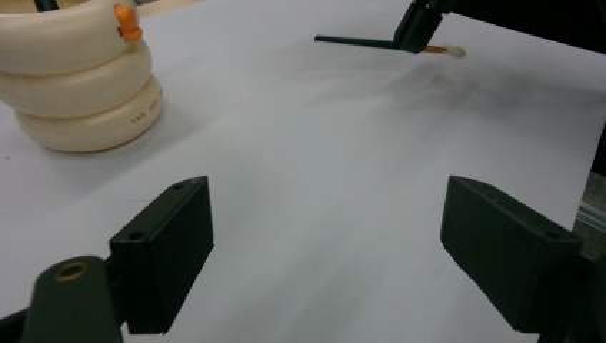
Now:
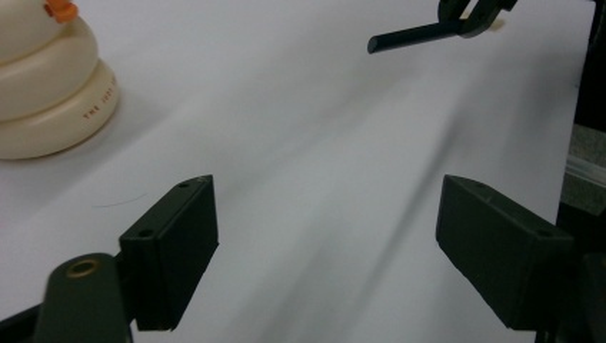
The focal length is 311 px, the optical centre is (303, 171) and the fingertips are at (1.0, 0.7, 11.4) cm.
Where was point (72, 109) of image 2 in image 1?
[122, 114]
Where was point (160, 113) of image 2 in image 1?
[197, 124]
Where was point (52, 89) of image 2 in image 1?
[110, 95]
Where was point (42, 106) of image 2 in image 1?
[99, 109]
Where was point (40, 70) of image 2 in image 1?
[104, 79]
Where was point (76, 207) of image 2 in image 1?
[113, 199]
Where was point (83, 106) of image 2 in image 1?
[132, 112]
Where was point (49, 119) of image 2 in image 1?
[102, 120]
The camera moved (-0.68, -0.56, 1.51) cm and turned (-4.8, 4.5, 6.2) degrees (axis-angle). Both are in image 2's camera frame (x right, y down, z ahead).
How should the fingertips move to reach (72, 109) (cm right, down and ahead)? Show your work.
Match in image 1: (122, 114)
Lens distortion: small
With the camera's turn undone = (122, 114) rotated by (4.8, -4.5, -6.2) degrees = (77, 106)
Disparity in x = 77 − 72 = 5 px, too small to triangulate
Depth ≈ 19.4 cm
Right of the camera ≈ -14.6 cm
Down from the camera ≈ -3.9 cm
Offset = (right, down, depth) − fingertips = (-14.6, -3.9, 19.4) − (1.0, 0.7, 11.4) = (-15.6, -4.6, 8.0) cm
Between the fingers? no
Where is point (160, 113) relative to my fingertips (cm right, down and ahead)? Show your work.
Match in image 1: (197, 124)
Lens distortion: small
With the camera's turn undone = (197, 124) rotated by (4.8, -4.5, -6.2) degrees = (161, 109)
Disparity in y = 109 − 113 = -4 px, too small to triangulate
Depth ≈ 23.8 cm
Right of the camera = (x − centre x) × depth ÷ focal length = (160 − 303) × 23.8 ÷ 311 = -10.9 cm
Down from the camera = (y − centre y) × depth ÷ focal length = (113 − 171) × 23.8 ÷ 311 = -4.4 cm
Offset = (right, down, depth) − fingertips = (-10.9, -4.4, 23.8) − (1.0, 0.7, 11.4) = (-11.9, -5.1, 12.4) cm
Between the fingers? no
